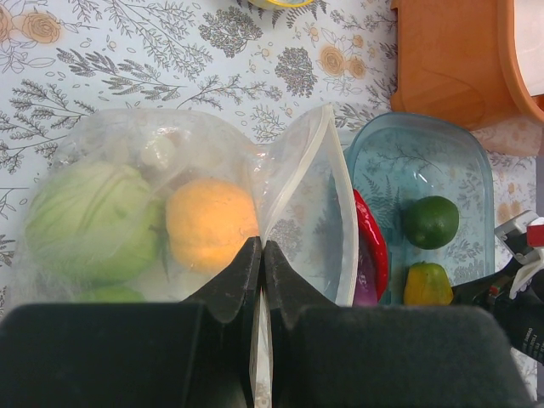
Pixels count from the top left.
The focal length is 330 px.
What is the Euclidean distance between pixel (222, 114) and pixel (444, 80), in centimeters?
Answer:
Straight line: 26 cm.
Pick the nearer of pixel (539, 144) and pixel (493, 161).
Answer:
Pretty sure it's pixel (539, 144).
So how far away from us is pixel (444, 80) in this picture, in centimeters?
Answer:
The depth is 39 cm.
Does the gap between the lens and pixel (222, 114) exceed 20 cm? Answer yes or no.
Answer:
yes
